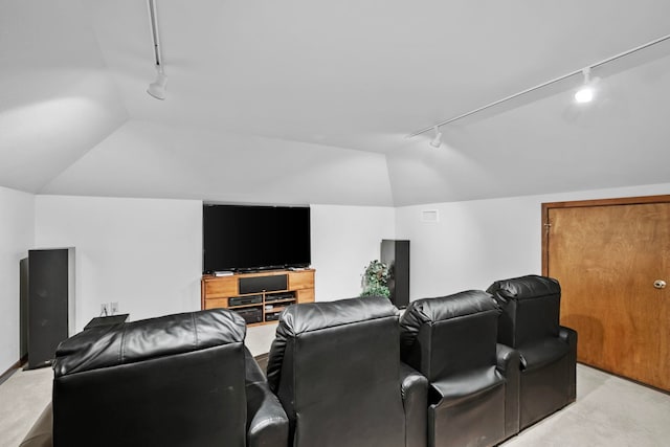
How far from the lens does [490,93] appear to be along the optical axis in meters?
2.51

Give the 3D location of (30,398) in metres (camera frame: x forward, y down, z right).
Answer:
(2.60, 1.51, -2.63)

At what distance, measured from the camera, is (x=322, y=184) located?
15.8ft

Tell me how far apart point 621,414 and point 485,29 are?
3.01 metres

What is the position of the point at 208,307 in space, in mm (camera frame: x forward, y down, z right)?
(4246, 1181, -1779)

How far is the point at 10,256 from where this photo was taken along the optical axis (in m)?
3.03

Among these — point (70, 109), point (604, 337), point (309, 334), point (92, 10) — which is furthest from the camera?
point (604, 337)

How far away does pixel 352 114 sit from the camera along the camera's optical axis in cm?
302

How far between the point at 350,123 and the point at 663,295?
10.9 feet

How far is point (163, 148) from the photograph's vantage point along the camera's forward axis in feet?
11.5

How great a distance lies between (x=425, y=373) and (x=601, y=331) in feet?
8.75

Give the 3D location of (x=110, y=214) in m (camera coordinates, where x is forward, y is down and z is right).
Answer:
(4.04, -0.13, -3.01)

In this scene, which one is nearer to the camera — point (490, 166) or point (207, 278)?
point (490, 166)

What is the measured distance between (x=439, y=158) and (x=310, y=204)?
2.26 m

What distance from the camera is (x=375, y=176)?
4969mm

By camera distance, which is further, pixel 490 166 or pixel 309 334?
pixel 490 166

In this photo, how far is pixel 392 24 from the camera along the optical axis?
1.67m

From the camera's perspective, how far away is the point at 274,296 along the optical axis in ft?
15.6

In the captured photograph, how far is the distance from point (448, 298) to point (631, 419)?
6.50ft

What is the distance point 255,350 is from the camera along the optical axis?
3697 millimetres

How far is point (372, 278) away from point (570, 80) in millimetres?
3901

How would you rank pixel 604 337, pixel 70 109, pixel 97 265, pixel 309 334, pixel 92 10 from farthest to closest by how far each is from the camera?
pixel 97 265 > pixel 604 337 > pixel 70 109 > pixel 92 10 > pixel 309 334
